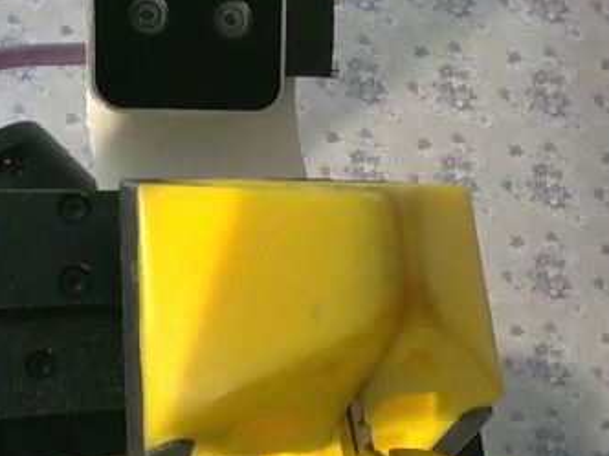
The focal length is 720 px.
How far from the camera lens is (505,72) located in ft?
2.19

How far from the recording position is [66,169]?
232mm

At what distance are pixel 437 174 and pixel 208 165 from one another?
1.769 feet

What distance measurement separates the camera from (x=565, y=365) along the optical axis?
693mm

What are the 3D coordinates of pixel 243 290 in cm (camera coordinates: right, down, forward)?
(-0.7, 0.7, 8.3)

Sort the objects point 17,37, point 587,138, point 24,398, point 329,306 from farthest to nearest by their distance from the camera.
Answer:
1. point 17,37
2. point 587,138
3. point 24,398
4. point 329,306

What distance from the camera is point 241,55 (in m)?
0.16

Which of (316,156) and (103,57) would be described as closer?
(103,57)

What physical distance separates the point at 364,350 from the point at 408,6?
0.64m

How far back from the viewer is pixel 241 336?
82mm

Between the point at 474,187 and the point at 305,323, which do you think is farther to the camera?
the point at 474,187

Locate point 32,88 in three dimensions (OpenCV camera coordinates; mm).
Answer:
(-271, -139, 713)

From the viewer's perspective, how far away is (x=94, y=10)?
0.15 metres

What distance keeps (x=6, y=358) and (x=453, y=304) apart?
9.3cm

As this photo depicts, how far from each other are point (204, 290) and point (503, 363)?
2.162 ft

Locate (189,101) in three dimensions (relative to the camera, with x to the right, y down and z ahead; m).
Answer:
(-0.026, -0.028, 0.161)

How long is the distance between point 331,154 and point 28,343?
0.56m

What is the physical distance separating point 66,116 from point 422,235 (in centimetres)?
68.4

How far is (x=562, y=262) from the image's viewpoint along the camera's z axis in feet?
2.24

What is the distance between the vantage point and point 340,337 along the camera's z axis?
0.08 metres

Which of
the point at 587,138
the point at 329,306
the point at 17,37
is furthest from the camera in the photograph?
the point at 17,37

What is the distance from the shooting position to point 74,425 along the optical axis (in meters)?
0.14

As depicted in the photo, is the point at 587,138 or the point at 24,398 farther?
the point at 587,138
